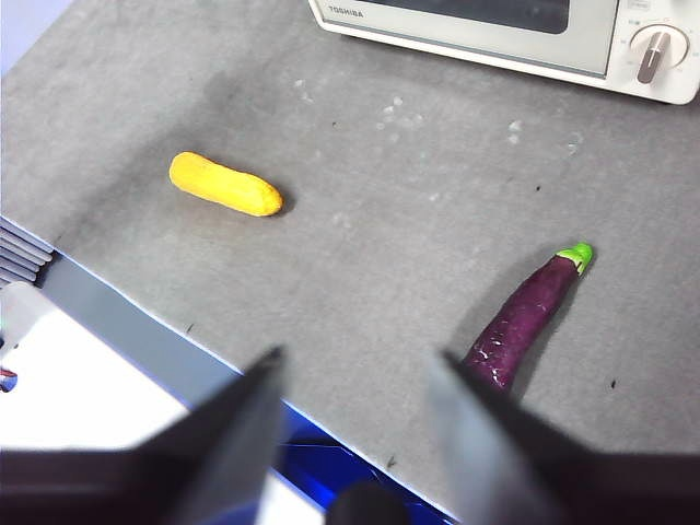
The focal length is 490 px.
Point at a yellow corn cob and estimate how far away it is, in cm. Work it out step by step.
Pixel: (223, 184)
Opposite edges: (220, 204), (233, 168)
Apparent span = √((233 - 220)² + (204 - 168)²) = 38 px
True span ≈ 3.7 cm
Distance = focal length × true span / apparent span = 490 × 3.7 / 38 = 47.7 cm
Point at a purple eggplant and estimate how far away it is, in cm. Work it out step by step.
Pixel: (528, 315)
Opposite edges: (511, 294), (550, 320)
Apparent span = √((550 - 511)² + (320 - 294)²) = 47 px
True span ≈ 3.1 cm
Distance = focal length × true span / apparent span = 490 × 3.1 / 47 = 32.3 cm
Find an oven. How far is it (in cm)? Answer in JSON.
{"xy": [514, 33], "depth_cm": 40.8}
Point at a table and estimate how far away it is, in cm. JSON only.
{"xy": [361, 175], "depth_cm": 47.1}
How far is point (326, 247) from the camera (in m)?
0.449
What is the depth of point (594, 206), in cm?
39.3
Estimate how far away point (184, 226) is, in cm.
50.7
